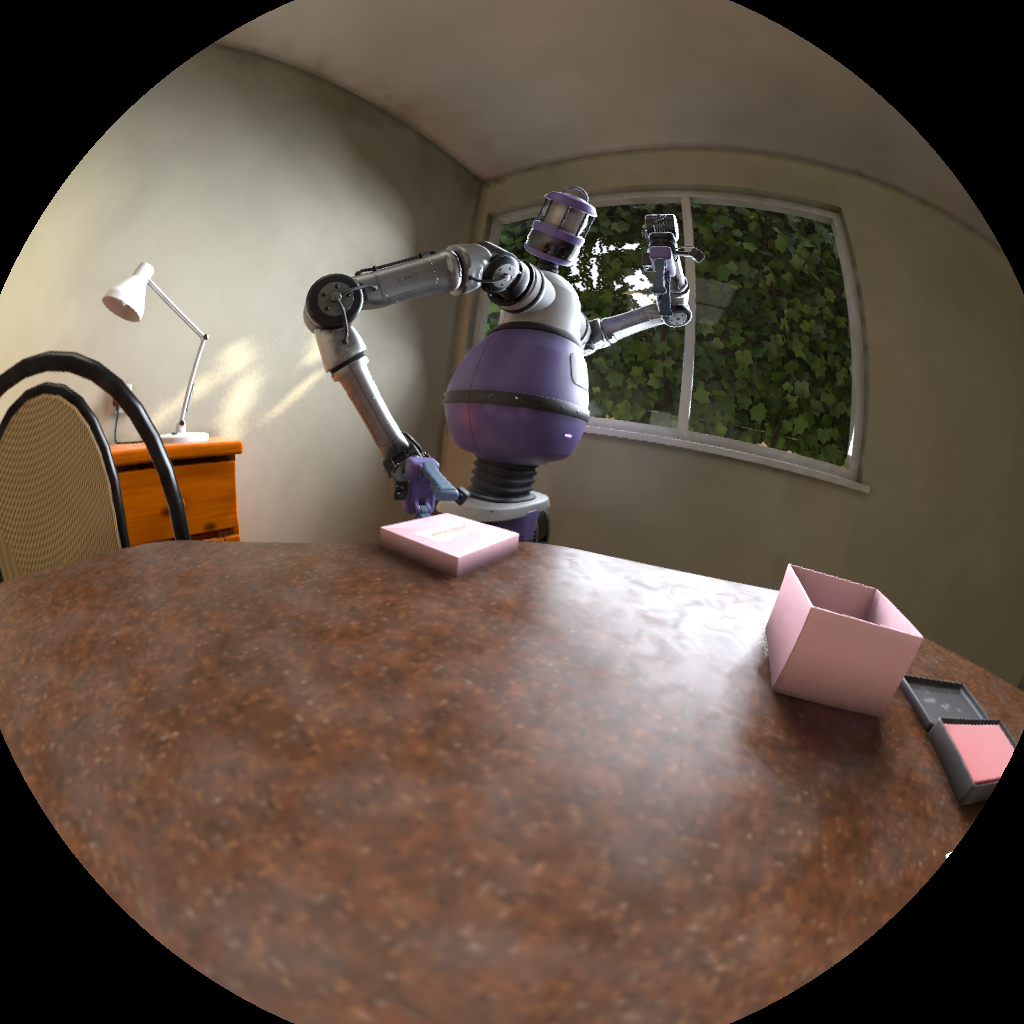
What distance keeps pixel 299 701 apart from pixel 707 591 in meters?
0.357

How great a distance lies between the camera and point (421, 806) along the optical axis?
84 millimetres

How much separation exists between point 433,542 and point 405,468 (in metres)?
0.235

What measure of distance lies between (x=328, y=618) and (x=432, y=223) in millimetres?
1802

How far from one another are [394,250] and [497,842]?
1689mm

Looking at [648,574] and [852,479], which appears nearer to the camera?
[648,574]

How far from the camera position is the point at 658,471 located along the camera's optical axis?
1.153 m

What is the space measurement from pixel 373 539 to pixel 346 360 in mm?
1120

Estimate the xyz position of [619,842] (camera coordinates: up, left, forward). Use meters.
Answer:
(-0.117, -0.038, 0.073)

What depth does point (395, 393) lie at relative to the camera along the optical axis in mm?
1355

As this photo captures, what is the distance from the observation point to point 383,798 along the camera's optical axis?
84mm

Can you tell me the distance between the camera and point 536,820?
0.084 meters

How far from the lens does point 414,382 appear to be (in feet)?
4.686

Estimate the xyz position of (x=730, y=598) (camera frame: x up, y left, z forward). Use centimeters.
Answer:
(-8.9, -22.6, 28.8)

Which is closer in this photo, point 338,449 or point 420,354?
point 338,449

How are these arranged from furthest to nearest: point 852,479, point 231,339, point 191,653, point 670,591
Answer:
point 852,479
point 231,339
point 670,591
point 191,653

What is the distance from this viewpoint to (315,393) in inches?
40.78

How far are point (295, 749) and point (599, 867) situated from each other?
0.123 m

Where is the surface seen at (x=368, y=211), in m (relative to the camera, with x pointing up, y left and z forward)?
(1.247, 0.595, 0.901)

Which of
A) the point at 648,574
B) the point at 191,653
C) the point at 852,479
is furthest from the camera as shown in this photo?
the point at 852,479

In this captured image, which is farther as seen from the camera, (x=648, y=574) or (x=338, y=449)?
(x=338, y=449)

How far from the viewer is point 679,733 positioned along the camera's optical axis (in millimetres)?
126

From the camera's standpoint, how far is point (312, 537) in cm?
116.1
